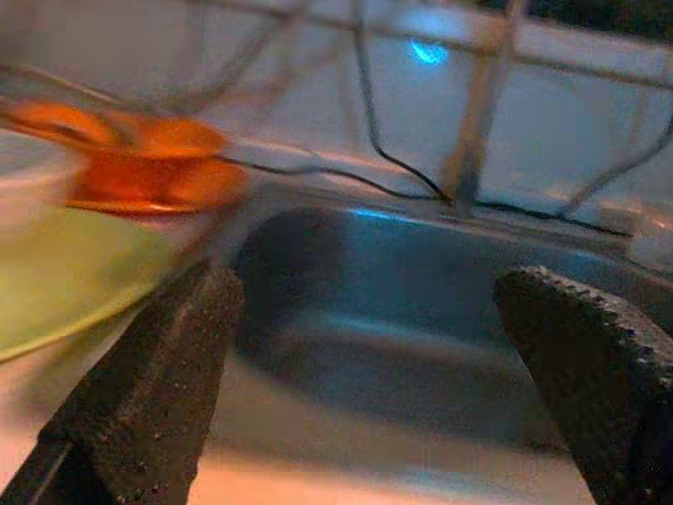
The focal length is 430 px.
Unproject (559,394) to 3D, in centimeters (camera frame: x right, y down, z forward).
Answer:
(4.2, 2.6, 7.9)

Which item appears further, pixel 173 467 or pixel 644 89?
pixel 644 89

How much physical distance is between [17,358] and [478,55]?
534mm

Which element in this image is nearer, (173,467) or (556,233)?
(173,467)

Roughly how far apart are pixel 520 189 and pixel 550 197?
0.143 ft

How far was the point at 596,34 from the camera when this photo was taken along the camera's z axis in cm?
50.0

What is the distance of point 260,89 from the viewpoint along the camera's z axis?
552mm

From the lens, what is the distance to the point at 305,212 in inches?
19.29

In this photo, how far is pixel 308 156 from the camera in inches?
23.12

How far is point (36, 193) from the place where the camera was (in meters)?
0.202

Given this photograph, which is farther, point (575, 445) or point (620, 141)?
point (620, 141)

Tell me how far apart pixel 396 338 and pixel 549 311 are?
482 millimetres

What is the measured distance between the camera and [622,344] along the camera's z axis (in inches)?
2.51

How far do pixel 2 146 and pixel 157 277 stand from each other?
13.5cm

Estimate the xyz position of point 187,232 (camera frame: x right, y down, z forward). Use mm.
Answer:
(-123, -16, 353)

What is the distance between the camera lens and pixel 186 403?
7.3 centimetres

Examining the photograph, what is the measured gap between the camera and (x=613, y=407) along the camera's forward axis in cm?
6.4
